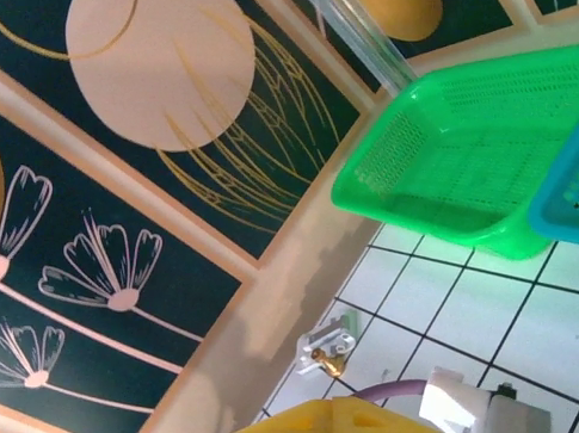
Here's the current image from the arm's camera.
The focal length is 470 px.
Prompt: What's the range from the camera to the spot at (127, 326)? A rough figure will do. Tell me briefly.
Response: In camera coordinates, the spot at (127, 326) has a depth of 678 millimeters.

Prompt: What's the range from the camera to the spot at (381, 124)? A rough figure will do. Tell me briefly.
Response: In camera coordinates, the spot at (381, 124) has a depth of 760 millimeters.

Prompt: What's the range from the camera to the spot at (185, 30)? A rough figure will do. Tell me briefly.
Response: In camera coordinates, the spot at (185, 30) has a depth of 686 millimeters.

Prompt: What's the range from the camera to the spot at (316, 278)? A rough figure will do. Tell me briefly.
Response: In camera coordinates, the spot at (316, 278) has a depth of 806 millimeters.

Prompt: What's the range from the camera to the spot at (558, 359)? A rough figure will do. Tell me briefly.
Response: In camera coordinates, the spot at (558, 359) has a depth of 409 millimeters.

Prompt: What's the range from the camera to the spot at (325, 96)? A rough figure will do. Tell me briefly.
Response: In camera coordinates, the spot at (325, 96) has a depth of 789 millimeters.

